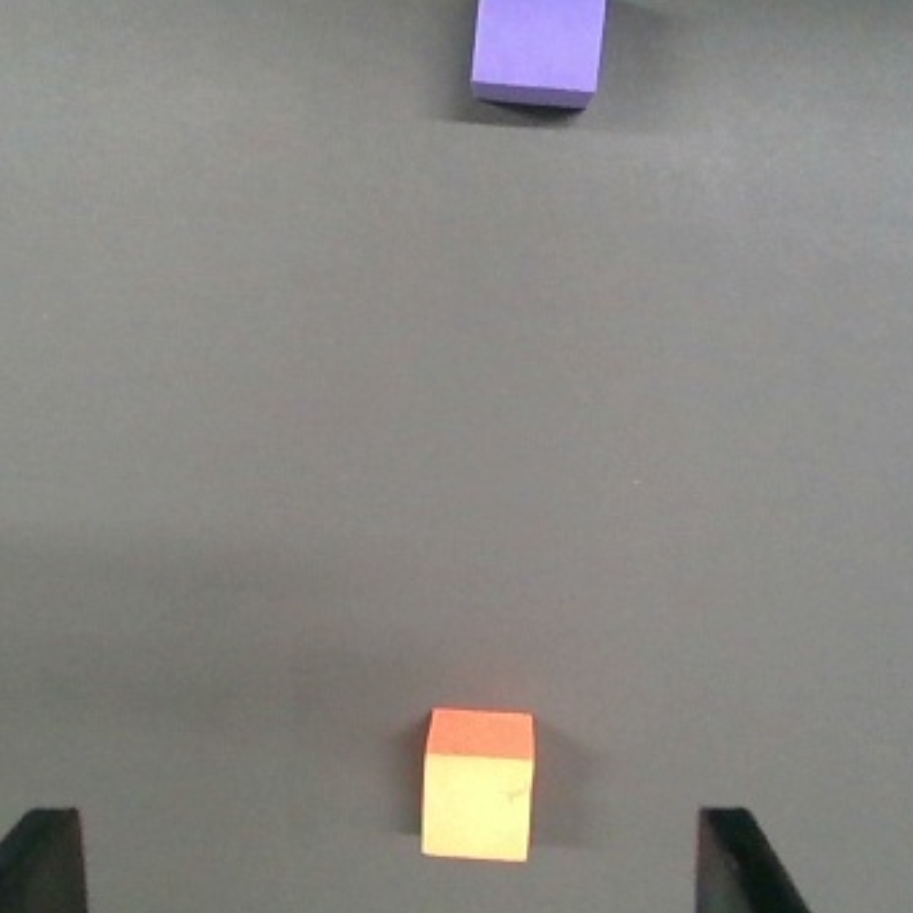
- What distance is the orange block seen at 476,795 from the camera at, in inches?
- 22.8 inches
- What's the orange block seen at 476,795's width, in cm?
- 5.8 centimeters
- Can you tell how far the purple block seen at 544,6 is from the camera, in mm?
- 499 millimeters
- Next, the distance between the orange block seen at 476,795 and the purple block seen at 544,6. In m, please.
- 0.411 meters
